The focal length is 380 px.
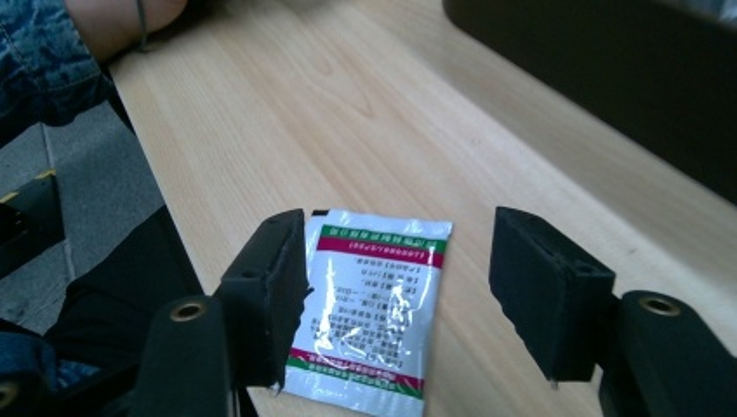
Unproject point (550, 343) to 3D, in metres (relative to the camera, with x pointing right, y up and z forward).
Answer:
(0.036, -0.027, 0.075)

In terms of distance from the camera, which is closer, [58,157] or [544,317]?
[544,317]

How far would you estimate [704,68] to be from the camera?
125 millimetres

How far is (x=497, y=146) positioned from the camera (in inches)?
7.30

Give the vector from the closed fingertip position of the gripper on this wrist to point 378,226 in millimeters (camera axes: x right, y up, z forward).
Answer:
(-4, -2, 65)

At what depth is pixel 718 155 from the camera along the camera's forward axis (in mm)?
139

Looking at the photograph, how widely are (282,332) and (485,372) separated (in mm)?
97

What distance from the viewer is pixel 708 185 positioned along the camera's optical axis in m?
0.15

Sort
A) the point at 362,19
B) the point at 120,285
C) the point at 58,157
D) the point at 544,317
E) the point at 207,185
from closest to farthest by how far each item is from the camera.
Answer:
1. the point at 544,317
2. the point at 207,185
3. the point at 362,19
4. the point at 120,285
5. the point at 58,157

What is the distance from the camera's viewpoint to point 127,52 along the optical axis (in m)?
0.31

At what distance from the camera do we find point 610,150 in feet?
0.56

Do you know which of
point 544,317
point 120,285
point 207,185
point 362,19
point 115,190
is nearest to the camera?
point 544,317

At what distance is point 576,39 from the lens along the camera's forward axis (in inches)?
6.34

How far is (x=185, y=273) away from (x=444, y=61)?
0.25 m

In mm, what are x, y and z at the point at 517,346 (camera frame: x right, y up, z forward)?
(57, -53, 143)

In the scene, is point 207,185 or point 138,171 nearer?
point 207,185

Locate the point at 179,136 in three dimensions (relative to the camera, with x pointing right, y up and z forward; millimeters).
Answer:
(-122, 47, 244)

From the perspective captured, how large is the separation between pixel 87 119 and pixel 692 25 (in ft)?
5.98

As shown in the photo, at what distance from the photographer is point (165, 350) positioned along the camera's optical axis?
0.187 feet

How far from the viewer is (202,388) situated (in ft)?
0.17

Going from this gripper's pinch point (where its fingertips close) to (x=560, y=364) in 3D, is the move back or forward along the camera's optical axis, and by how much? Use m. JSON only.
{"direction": "back", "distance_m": 0.039}

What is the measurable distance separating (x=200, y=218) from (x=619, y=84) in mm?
211

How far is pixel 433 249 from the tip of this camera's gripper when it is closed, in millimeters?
59

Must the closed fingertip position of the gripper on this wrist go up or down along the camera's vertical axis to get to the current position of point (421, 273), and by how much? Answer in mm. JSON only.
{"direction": "down", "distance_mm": 21}

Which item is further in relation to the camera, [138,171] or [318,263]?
[138,171]

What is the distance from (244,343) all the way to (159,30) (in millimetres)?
333

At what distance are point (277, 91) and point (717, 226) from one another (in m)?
0.23
